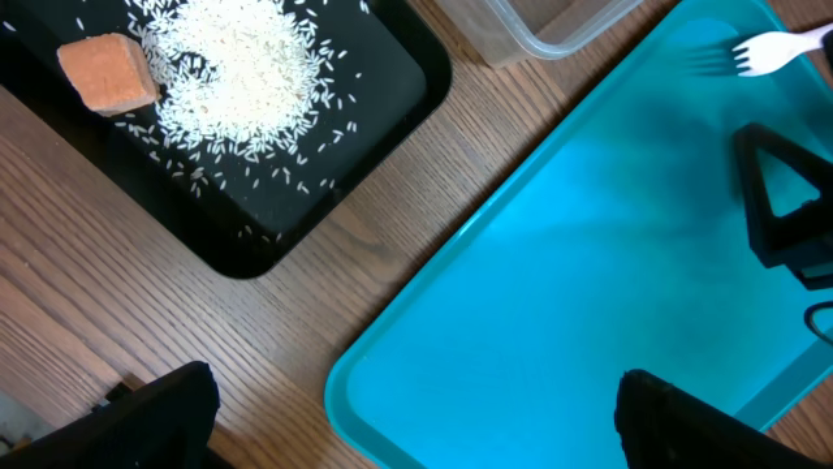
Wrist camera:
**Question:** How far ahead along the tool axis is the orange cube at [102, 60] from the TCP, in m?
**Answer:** approx. 0.180 m

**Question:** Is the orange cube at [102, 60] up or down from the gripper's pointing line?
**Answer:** up

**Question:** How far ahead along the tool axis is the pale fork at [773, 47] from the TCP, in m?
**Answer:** approx. 0.227 m

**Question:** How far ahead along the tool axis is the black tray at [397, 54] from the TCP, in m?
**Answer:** approx. 0.223 m

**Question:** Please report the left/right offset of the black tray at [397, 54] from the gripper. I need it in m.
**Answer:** left by 0.013 m

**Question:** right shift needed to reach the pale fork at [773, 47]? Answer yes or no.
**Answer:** yes

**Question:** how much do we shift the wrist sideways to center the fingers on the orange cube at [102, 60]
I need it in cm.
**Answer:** left by 17.5 cm

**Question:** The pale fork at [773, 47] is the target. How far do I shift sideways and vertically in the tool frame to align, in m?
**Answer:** right by 0.231 m; up by 0.062 m

